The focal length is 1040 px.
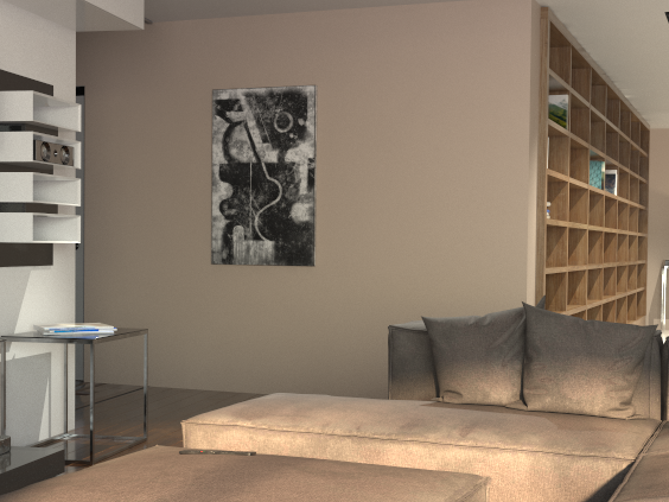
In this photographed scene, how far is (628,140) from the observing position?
34.9ft

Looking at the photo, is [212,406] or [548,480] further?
[212,406]

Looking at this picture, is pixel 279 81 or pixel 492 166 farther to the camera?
pixel 279 81

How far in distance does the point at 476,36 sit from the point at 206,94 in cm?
189

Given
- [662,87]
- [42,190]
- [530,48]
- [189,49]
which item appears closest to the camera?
[42,190]

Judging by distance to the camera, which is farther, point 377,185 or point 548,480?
point 377,185

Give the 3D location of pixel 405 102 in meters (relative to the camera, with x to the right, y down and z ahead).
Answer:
(0.45, -0.93, 6.55)

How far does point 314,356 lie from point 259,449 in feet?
10.8

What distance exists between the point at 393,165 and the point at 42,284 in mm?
2358

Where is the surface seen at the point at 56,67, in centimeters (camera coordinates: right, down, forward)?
(-140, -93, 540)

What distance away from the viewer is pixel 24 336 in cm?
478

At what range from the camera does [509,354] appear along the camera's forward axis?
12.2ft

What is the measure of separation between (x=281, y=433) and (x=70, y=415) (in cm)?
242

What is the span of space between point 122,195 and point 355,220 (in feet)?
5.75

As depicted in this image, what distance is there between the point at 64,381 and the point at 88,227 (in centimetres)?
229

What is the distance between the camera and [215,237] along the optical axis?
7.04m

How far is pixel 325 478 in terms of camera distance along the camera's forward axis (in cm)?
249

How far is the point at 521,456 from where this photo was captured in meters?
3.15

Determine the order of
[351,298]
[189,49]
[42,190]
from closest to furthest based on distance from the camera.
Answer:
[42,190] < [351,298] < [189,49]

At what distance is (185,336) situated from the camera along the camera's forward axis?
7167mm

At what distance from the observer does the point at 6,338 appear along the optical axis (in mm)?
4409

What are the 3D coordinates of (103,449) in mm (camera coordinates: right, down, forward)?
(-1106, 953, 5051)

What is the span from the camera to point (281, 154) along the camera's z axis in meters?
6.85
